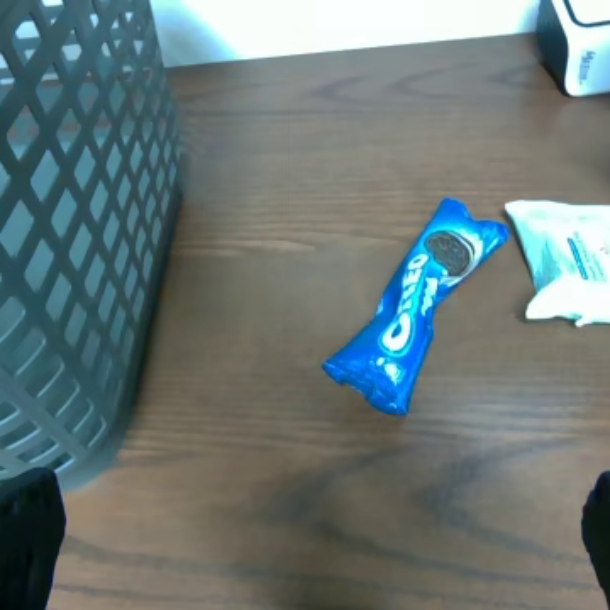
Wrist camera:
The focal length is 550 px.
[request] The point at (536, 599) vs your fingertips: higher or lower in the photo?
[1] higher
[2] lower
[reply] 2
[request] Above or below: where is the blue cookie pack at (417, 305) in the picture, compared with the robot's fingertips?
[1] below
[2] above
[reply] 2
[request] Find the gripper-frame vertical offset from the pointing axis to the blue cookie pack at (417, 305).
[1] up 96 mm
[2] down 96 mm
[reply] 2
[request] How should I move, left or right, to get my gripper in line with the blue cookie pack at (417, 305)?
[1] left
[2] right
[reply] 2
